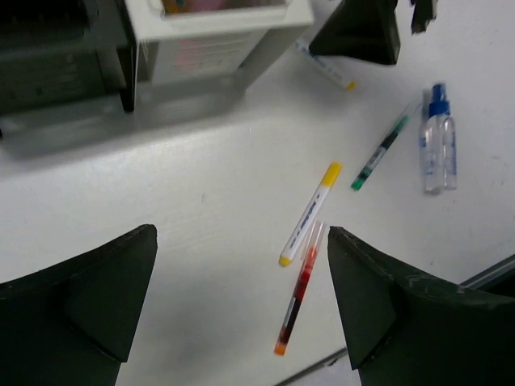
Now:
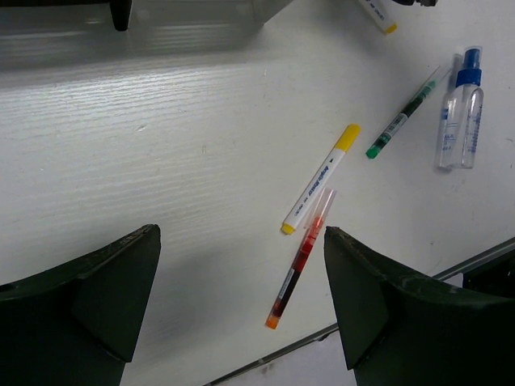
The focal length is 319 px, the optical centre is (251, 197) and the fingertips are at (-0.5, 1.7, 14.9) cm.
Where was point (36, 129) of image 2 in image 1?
[66, 196]
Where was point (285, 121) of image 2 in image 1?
[272, 167]
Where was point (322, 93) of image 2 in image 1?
[302, 140]
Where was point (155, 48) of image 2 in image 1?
[157, 121]
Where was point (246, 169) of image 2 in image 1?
[241, 212]
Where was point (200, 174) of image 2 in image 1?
[201, 220]
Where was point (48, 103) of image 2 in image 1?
[75, 175]
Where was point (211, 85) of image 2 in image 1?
[205, 145]
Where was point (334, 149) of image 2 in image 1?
[320, 186]
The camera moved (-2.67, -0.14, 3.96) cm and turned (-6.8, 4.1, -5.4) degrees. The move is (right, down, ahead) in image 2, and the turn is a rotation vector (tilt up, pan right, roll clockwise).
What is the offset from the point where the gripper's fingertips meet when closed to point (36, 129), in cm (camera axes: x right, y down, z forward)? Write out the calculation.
In image 1: (66, 196)
Lens distortion: small
Corrected for the turn = (66, 196) rotated by (6.8, -4.1, 5.4) degrees = (35, 137)
Shift in y = 137 - 129 = 8 px, too small to triangulate
Depth ~ 20.3 cm
Right of the camera ~ -13.9 cm
Down from the camera ~ -4.4 cm
From the fingertips = (right, down, depth) - fingertips = (-13.9, -4.4, 20.3) - (-0.5, 1.7, 14.9) = (-13.4, -6.1, 5.4) cm
Between the fingers? no
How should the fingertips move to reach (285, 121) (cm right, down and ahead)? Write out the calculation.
In image 1: (272, 167)
Lens distortion: small
Corrected for the turn = (272, 167) rotated by (6.8, -4.1, 5.4) degrees = (254, 129)
Shift in x = 254 - 285 = -31 px
Pixels from centre = 254 - 251 = 3 px
Depth = (focal length * move right - pixels from centre * move ahead) / shift = (319 * (-2.67) - 3 * 3.96) / (-31) = (-851.73 - 11.88) / (-31) = -863.61 / (-31) = 27.9 cm
Right of the camera = (x - centre x) * depth / focal length = (285 - 251) * 27.9 / 319 = 3.0 cm
Down from the camera = (y - centre y) * depth / focal length = (121 - 197) * 27.9 / 319 = -6.6 cm
From the fingertips = (right, down, depth) - fingertips = (3.0, -6.6, 27.9) - (-0.5, 1.7, 14.9) = (3.5, -8.3, 13.0) cm
Between the fingers? no
